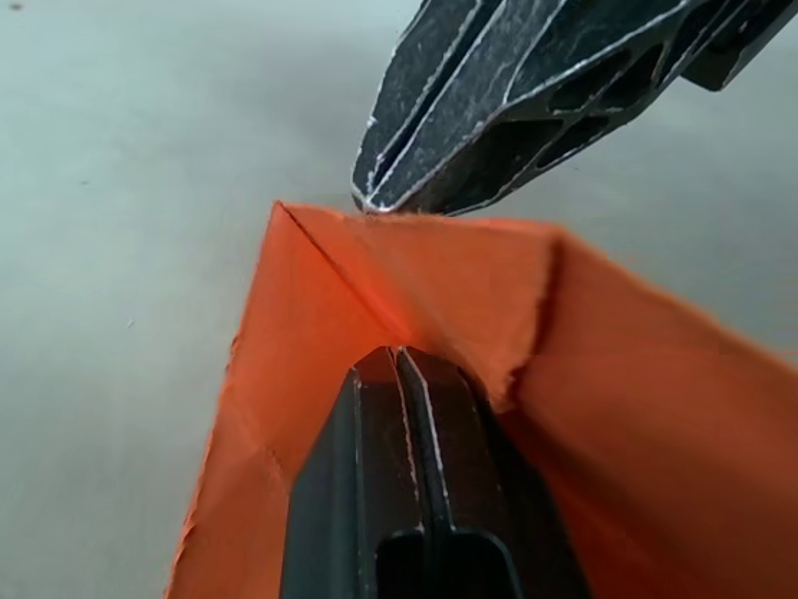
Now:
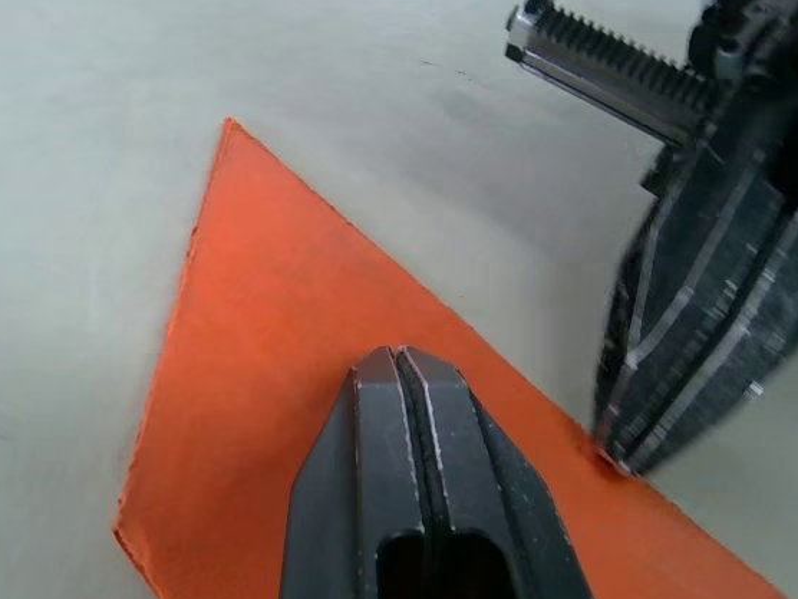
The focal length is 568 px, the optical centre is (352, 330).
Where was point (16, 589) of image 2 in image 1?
out of view
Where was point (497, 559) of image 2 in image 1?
on the gripper
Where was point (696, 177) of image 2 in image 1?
moved
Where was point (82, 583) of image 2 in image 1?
out of view
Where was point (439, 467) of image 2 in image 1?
on the gripper
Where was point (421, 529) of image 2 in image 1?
on the gripper
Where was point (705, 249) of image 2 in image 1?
moved
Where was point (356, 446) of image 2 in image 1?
on the gripper
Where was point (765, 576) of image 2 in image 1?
out of view
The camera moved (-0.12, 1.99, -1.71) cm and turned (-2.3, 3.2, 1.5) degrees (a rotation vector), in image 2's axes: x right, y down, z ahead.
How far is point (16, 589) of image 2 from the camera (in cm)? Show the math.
In image 1: out of view, so can't triangulate
Estimated depth ≈ 7.9 cm
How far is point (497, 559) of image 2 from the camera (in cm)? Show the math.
In image 1: it moves with the camera, so can't triangulate
Estimated depth ≈ 5.7 cm
